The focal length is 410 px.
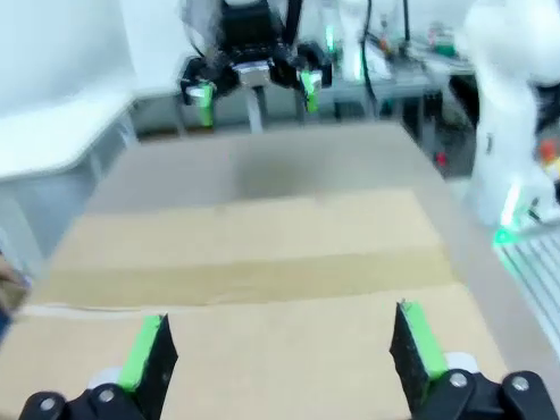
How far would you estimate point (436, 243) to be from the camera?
305 mm

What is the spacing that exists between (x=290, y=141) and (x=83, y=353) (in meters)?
0.60

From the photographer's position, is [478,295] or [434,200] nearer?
[478,295]

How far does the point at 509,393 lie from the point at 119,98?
132.8cm

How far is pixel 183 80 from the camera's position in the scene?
0.38m

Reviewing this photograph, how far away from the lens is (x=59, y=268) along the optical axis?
1.120 feet

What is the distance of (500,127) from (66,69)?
224.7cm

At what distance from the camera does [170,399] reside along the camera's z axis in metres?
0.22

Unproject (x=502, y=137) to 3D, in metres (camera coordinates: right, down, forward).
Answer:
(0.393, -0.122, 0.646)

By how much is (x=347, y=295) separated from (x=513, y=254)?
1.673 feet

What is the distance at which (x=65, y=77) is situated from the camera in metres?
2.04

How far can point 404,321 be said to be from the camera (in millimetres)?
125

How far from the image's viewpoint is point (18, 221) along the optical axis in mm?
1653

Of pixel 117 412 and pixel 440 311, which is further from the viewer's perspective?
pixel 440 311

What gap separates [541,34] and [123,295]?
0.64m

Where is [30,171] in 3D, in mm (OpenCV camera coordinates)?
(-550, -81, 792)

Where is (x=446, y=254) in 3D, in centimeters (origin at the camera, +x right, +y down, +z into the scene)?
(12.6, 3.4, 29.3)

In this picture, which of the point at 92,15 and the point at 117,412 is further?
the point at 92,15

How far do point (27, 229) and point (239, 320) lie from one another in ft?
5.96

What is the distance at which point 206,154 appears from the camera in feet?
2.51

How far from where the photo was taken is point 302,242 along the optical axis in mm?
339

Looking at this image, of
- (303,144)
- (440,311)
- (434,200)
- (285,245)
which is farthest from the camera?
(303,144)

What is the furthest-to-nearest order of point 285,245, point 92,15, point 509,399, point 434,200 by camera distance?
point 92,15 > point 434,200 > point 285,245 > point 509,399
